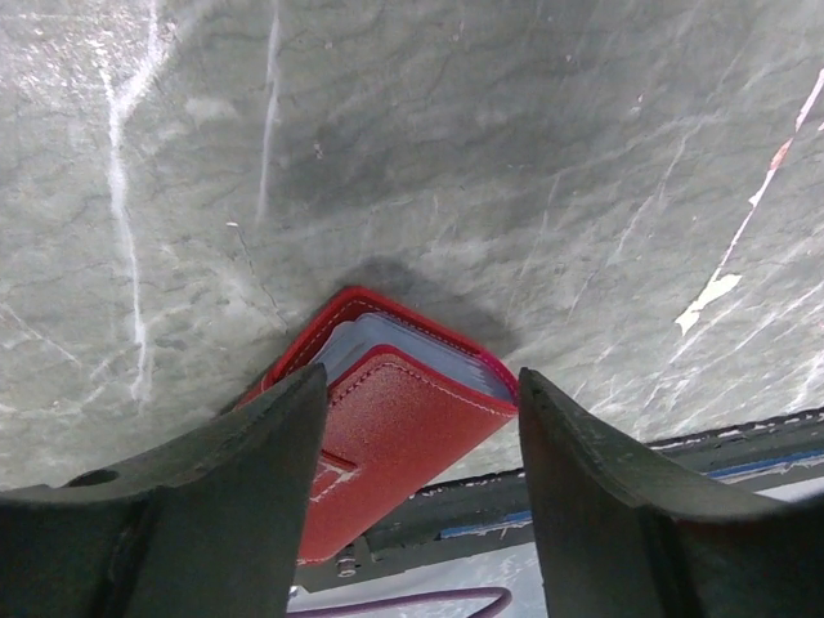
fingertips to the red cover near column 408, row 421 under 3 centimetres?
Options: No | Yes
Yes
